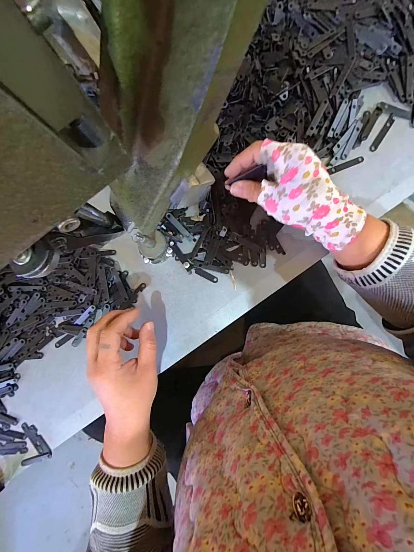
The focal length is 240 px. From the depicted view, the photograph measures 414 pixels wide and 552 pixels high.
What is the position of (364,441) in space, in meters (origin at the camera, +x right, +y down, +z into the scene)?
(0.110, 0.115, 0.170)

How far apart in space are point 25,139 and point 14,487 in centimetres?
183.1

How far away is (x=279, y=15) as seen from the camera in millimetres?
322

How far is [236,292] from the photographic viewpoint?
1.104ft

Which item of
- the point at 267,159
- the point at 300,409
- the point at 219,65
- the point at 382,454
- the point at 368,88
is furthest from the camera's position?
the point at 368,88

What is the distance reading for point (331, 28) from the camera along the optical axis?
0.309 meters

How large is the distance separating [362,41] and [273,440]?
0.478 m

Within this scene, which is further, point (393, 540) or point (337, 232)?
point (337, 232)

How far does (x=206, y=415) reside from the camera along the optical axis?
31.1 cm

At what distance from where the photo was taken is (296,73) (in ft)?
1.037

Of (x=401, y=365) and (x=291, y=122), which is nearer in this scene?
(x=401, y=365)

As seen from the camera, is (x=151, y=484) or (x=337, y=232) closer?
(x=337, y=232)

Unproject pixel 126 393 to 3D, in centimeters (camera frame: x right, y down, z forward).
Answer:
(-8.4, 12.4, 25.6)

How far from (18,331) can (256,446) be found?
36.0cm

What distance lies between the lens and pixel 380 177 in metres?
0.323

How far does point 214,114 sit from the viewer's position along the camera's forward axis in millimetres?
102

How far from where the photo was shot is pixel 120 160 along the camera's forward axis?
0.100m

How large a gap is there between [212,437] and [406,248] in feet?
0.926

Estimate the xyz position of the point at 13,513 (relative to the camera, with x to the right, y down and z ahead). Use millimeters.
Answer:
(-963, 1183, 1214)

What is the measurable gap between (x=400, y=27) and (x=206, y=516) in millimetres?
581

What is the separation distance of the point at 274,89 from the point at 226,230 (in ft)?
0.640

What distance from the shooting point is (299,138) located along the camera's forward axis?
1.059 ft

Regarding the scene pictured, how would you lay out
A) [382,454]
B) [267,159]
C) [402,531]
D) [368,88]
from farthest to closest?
[368,88] → [267,159] → [382,454] → [402,531]
